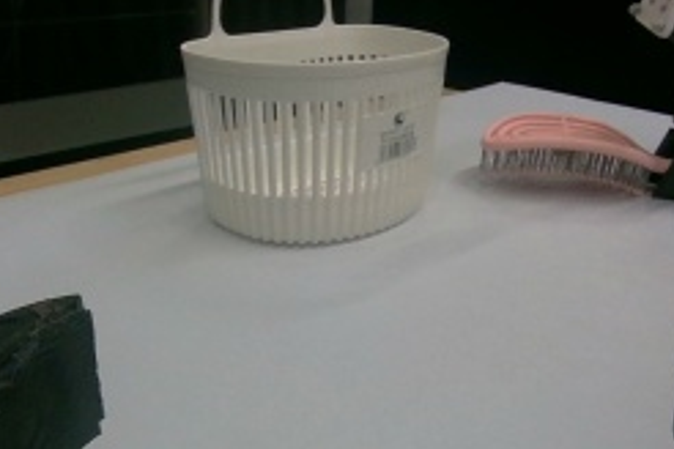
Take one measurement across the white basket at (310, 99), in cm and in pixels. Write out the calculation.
Actual size ~ 13.9 cm
Edges: (190, 106), (437, 106)
Apparent size = 437 - 190 = 247 px
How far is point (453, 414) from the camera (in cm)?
22.6
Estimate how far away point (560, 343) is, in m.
0.266
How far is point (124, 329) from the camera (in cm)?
27.2
